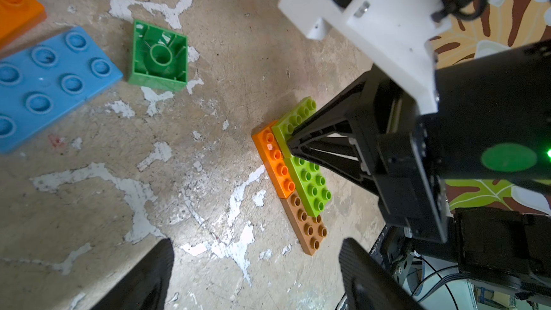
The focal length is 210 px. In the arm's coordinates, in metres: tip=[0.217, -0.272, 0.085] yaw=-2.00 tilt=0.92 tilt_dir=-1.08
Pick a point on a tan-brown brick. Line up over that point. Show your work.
Tan-brown brick: pixel (307, 226)
Spot straight below the gripper: (193, 225)
Error right in the picture ≈ 0.111 m
Error up in the picture ≈ -0.012 m
Picture right, in the arm's axes = (cos(yaw), sin(yaw)) = (cos(-2.00), sin(-2.00)) = (-0.416, -0.909)
Picture up, in the arm's axes = (-sin(yaw), cos(yaw)) = (0.909, -0.416)
Move = error right × picture right + error up × picture up = 0.111 × (-0.416, -0.909) + (-0.012) × (0.909, -0.416) = (-0.057, -0.096) m
Target = tip + move = (0.217, -0.272) + (-0.057, -0.096) = (0.160, -0.368) m
Distance to move = √((-0.057)² + (-0.096)²) = 0.112 m
Lined up before the move (within 0.02 m)? 0.112 ≥ 0.02, so no
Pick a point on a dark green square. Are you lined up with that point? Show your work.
Dark green square: pixel (158, 55)
Spot straight below the gripper: (193, 225)
Error right in the picture ≈ -0.039 m
Error up in the picture ≈ 0.102 m
Picture right, in the arm's axes = (cos(yaw), sin(yaw)) = (cos(-2.00), sin(-2.00)) = (-0.416, -0.909)
Picture up, in the arm's axes = (-sin(yaw), cos(yaw)) = (0.909, -0.416)
Move = error right × picture right + error up × picture up = -0.039 × (-0.416, -0.909) + 0.102 × (0.909, -0.416) = (0.109, -0.007) m
Target = tip + move = (0.217, -0.272) + (0.109, -0.007) = (0.326, -0.279) m
Distance to move = √(0.109² + (-0.007)²) = 0.109 m
Lined up (within 0.02 m)? 0.109 ≥ 0.02, so no
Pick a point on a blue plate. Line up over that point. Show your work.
Blue plate: pixel (33, 88)
Spot straight below the gripper: (193, 225)
Error right in the picture ≈ -0.091 m
Error up in the picture ≈ 0.069 m
Picture right, in the arm's axes = (cos(yaw), sin(yaw)) = (cos(-2.00), sin(-2.00)) = (-0.416, -0.909)
Picture up, in the arm's axes = (-sin(yaw), cos(yaw)) = (0.909, -0.416)
Move = error right × picture right + error up × picture up = -0.091 × (-0.416, -0.909) + 0.069 × (0.909, -0.416) = (0.101, 0.054) m
Target = tip + move = (0.217, -0.272) + (0.101, 0.054) = (0.318, -0.218) m
Distance to move = √(0.101² + 0.054²) = 0.115 m
Lined up before the move (within 0.02 m)? 0.115 ≥ 0.02, so no
